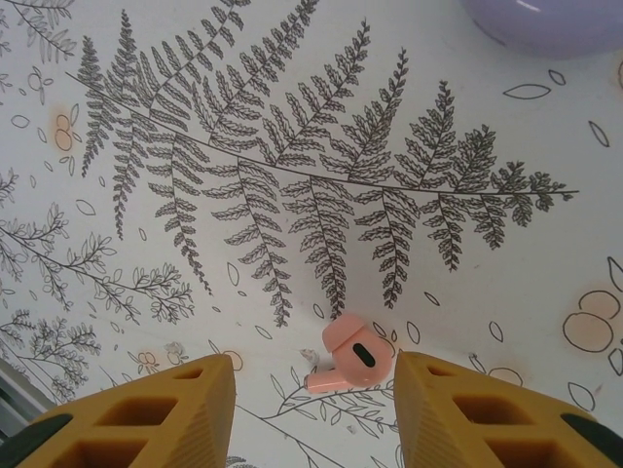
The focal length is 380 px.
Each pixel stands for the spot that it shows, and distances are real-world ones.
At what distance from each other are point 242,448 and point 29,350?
0.122 m

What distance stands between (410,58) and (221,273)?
3.47 inches

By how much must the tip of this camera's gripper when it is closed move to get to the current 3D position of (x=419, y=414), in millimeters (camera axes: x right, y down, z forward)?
(20, 1, -19)

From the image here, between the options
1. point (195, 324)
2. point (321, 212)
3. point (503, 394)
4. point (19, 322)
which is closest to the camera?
point (503, 394)

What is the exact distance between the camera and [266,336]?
0.430ft

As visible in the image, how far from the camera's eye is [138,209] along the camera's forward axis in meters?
0.140

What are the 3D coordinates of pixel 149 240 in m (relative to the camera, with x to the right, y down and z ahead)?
(-0.060, 0.003, 0.142)

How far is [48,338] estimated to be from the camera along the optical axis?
0.588ft

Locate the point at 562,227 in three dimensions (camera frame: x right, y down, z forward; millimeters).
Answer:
(60, -1, 91)

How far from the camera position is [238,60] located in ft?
0.370

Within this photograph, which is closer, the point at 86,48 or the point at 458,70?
the point at 458,70

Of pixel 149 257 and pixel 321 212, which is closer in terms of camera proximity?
pixel 321 212

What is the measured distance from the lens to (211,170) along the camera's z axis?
0.125 meters

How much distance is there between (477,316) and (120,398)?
0.285 ft

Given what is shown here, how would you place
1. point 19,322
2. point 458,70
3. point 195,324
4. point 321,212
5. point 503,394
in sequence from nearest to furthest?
1. point 503,394
2. point 458,70
3. point 321,212
4. point 195,324
5. point 19,322

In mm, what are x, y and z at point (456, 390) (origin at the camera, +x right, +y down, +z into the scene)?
(27, 30, 72)

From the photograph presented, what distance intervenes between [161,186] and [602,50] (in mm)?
126

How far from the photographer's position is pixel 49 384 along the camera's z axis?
18.7cm

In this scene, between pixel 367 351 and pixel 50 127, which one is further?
pixel 50 127

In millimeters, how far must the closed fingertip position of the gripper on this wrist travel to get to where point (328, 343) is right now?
21

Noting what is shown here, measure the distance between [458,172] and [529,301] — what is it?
3.8cm

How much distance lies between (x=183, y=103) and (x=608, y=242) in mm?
124

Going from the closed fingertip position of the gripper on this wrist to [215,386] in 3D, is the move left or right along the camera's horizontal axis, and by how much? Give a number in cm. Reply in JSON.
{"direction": "left", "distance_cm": 2.0}

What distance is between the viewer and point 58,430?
6.0 centimetres

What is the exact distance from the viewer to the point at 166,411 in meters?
0.071

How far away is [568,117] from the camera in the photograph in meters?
0.086

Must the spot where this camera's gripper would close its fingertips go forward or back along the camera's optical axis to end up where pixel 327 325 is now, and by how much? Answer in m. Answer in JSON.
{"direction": "forward", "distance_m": 0.028}
